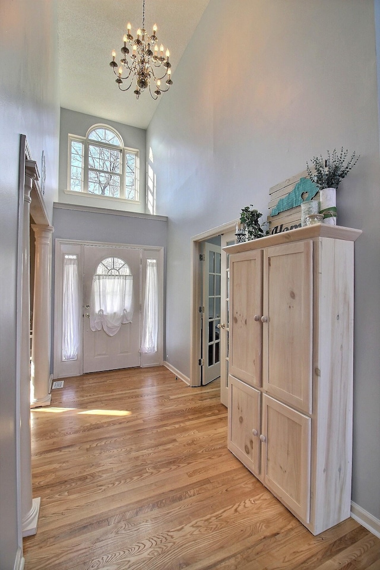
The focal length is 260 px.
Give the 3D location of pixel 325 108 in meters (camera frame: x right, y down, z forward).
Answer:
(0.94, -1.23, 1.83)

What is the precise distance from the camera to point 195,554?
4.48 feet

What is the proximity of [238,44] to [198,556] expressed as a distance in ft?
14.1

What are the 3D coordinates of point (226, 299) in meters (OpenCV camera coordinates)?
(0.44, 0.17, 3.12)

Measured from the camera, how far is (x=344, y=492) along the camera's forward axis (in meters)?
1.54

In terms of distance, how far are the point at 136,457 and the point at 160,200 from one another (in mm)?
4497

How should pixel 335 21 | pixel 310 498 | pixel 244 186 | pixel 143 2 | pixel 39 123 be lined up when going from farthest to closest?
pixel 143 2 > pixel 244 186 > pixel 39 123 > pixel 335 21 > pixel 310 498

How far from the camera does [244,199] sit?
2.72 meters

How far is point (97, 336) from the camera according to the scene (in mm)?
4414

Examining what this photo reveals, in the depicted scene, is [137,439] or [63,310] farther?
[63,310]

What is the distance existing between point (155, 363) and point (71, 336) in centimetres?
153

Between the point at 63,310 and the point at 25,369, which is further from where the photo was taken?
the point at 63,310

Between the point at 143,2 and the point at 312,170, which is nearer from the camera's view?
the point at 312,170

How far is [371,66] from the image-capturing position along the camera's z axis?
153 cm

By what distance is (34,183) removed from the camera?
72.0 inches

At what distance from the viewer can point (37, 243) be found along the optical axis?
3266 millimetres

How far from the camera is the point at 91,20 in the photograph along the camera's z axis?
3.79 m

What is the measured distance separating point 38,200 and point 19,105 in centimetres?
102

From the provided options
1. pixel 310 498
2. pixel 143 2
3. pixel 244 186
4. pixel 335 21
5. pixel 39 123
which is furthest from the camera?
pixel 143 2

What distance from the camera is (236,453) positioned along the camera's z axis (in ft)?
7.04

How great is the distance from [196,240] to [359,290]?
96.3 inches

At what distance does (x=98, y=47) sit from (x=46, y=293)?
13.3 feet

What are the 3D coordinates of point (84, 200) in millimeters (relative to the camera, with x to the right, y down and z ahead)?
(-2371, -1903, 5875)
